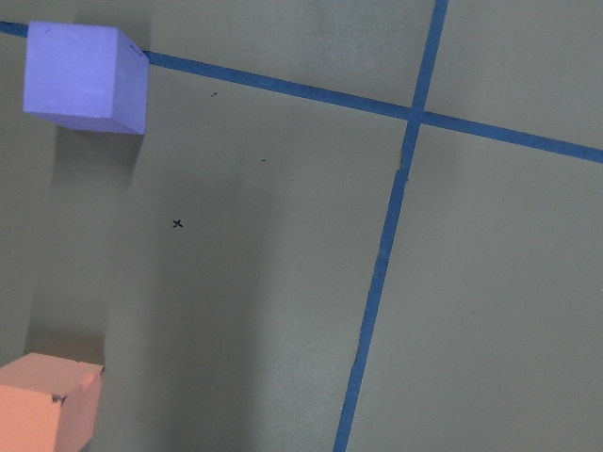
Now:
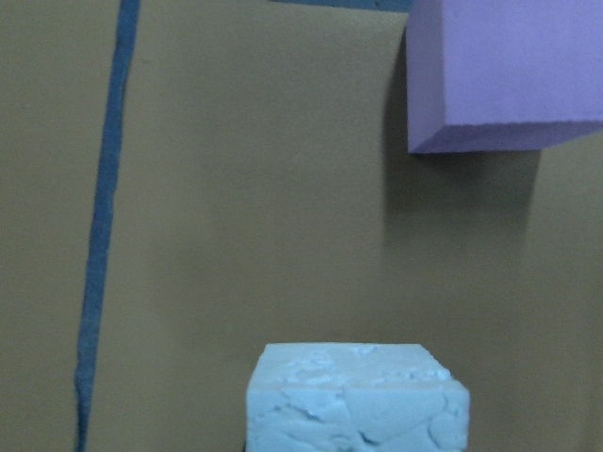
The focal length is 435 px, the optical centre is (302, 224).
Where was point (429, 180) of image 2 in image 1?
[79, 144]
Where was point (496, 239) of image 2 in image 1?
[113, 182]
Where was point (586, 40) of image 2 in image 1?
[92, 76]
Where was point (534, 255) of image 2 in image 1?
[134, 193]
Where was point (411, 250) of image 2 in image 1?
[65, 183]
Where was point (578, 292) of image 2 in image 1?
[157, 217]
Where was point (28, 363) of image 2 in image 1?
out of view
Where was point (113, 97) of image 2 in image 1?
out of view
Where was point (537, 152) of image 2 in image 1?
[142, 135]
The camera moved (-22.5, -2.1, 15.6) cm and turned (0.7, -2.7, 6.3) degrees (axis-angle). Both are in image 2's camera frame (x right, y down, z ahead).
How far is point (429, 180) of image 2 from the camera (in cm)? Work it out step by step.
Match in image 1: (79, 144)
Lens distortion: small
Corrected for the turn = (79, 144) rotated by (-0.7, 2.7, -6.3) degrees = (98, 174)
Shift in x = 98 - 429 = -331 px
Pixels from centre = 98 - 302 = -204 px
Depth = (focal length * move right - pixels from centre * move ahead) / shift = (435 * (-22.5) - (-204) * 15.6) / (-331) = (-9787.5 - (-3182.4)) / (-331) = -6605.1 / (-331) = 20.0 cm
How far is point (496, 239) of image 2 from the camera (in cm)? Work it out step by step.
Match in image 1: (113, 182)
Lens distortion: small
Corrected for the turn = (113, 182) rotated by (-0.7, 2.7, -6.3) degrees = (134, 208)
Shift in x = 134 - 496 = -362 px
Pixels from centre = 134 - 302 = -168 px
Depth = (focal length * move right - pixels from centre * move ahead) / shift = (435 * (-22.5) - (-168) * 15.6) / (-362) = (-9787.5 - (-2620.8)) / (-362) = -7166.7 / (-362) = 19.8 cm
